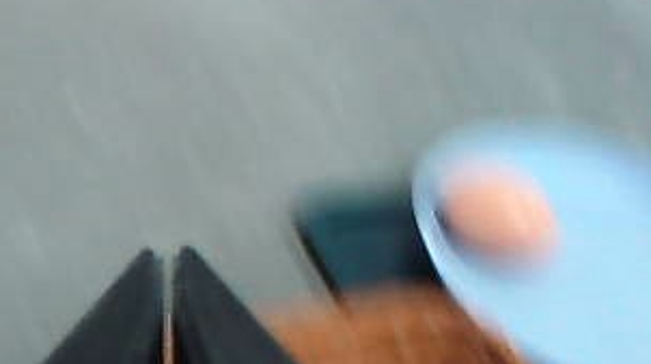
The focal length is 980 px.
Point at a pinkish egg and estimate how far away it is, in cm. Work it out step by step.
Pixel: (494, 205)
Edge pixels: (442, 212), (552, 212)
Size in pixels = 552 - 442 = 110 px
Actual size ≈ 5.6 cm
Distance from the camera = focal length × actual size / size in pixels = 980 × 5.6 / 110 = 49.9 cm
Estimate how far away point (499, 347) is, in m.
0.401
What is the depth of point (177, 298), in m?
0.115
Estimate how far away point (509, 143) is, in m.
0.597
